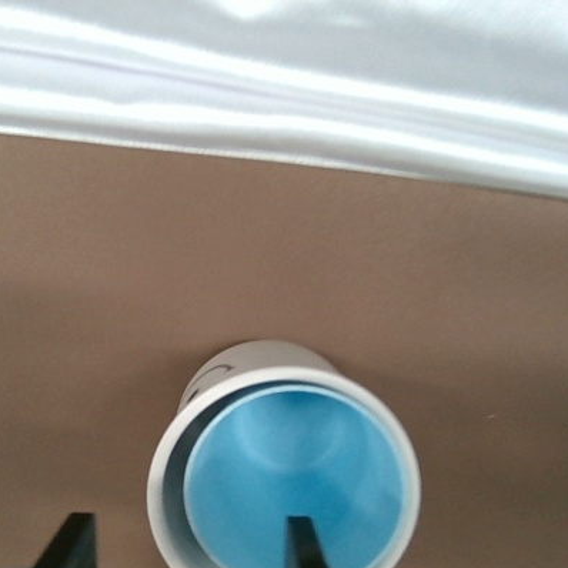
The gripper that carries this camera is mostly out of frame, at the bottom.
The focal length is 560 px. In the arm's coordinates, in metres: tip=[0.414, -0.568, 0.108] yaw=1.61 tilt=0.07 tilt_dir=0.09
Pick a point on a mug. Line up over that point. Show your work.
Mug: pixel (193, 548)
Spot straight below the gripper: (194, 510)
Gap right in the picture ≈ 0.000 m
Gap up in the picture ≈ -0.012 m
Picture right, in the arm's axes = (cos(yaw), sin(yaw)) = (cos(1.61), sin(1.61)) = (-0.039, 0.999)
Picture up, in the arm's axes = (-sin(yaw), cos(yaw)) = (-0.999, -0.039)
Move = gap right · picture right + gap up · picture up = 0.000 · (-0.039, 0.999) + (-0.012) · (-0.999, -0.039) = (0.012, 0.000) m
New position = tip + move = (0.414, -0.568) + (0.012, 0.000) = (0.426, -0.568) m
Distance to move = √(0.012² + 0.000²) = 0.012 m
Lined up already (within 0.02 m)? 0.012 < 0.02, so yes
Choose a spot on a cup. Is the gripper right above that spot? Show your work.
Cup: pixel (291, 484)
Spot straight below the gripper: (194, 510)
Gap right in the picture ≈ 0.041 m
Gap up in the picture ≈ -0.013 m (measured in the arm's xy plane; from this camera angle, the point appears above the landing spot)
Picture right, in the arm's axes = (cos(yaw), sin(yaw)) = (cos(1.61), sin(1.61)) = (-0.039, 0.999)
Picture up, in the arm's axes = (-sin(yaw), cos(yaw)) = (-0.999, -0.039)
Move = gap right · picture right + gap up · picture up = 0.041 · (-0.039, 0.999) + (-0.013) · (-0.999, -0.039) = (0.011, 0.041) m
New position = tip + move = (0.414, -0.568) + (0.011, 0.041) = (0.425, -0.527) m
Distance to move = √(0.011² + 0.041²) = 0.042 m
Lined up (within 0.02 m)? 0.042 ≥ 0.02, so no
